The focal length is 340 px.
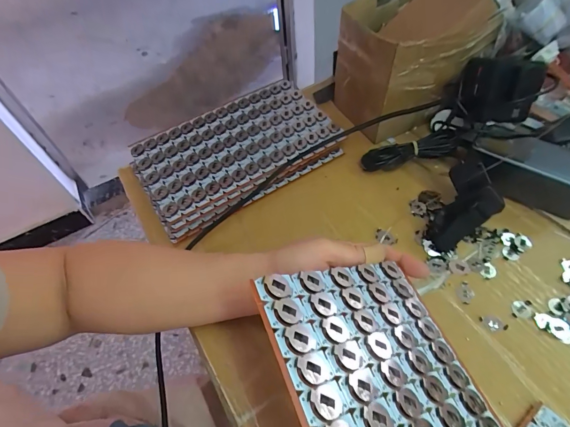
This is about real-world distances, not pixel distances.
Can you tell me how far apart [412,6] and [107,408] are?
2.057 ft

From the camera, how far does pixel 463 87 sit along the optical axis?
0.404 m

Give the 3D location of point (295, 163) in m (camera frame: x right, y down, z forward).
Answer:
(0.013, -0.063, 0.434)

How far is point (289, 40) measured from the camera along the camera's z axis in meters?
1.443

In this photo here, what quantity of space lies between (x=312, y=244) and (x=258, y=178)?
6.05 inches

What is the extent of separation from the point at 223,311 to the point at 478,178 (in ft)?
0.933

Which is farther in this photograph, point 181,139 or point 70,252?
point 181,139

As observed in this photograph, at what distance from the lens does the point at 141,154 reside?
44.8 cm

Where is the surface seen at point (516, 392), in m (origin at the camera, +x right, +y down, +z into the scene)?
(0.196, 0.152, 0.292)

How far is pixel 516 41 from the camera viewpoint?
40.8cm

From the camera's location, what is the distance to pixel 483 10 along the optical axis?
340 mm

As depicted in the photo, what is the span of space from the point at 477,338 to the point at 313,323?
0.642 feet

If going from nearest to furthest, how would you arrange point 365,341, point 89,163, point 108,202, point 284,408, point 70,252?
point 365,341 < point 284,408 < point 70,252 < point 108,202 < point 89,163

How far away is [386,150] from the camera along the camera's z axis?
0.432 m

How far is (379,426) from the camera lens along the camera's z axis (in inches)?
7.55

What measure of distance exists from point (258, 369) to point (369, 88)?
0.342m

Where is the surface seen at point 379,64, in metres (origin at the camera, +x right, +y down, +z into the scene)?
(0.106, -0.167, 0.385)

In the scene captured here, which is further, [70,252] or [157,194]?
[157,194]

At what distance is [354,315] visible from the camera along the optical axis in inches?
9.43

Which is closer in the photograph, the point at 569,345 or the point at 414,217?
the point at 569,345

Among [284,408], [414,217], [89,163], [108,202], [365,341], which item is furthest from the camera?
[89,163]

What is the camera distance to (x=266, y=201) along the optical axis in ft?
1.415

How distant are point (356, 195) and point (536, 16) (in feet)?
0.907
